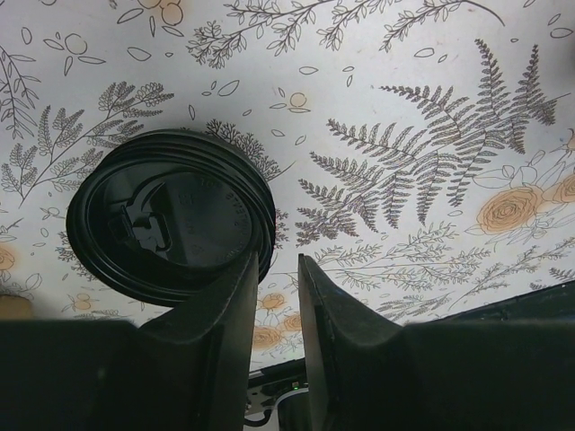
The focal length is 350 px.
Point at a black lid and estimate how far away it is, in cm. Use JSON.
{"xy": [174, 204], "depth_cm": 15.5}
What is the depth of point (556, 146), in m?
0.193
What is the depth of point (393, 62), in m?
0.155
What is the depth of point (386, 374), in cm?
3.5
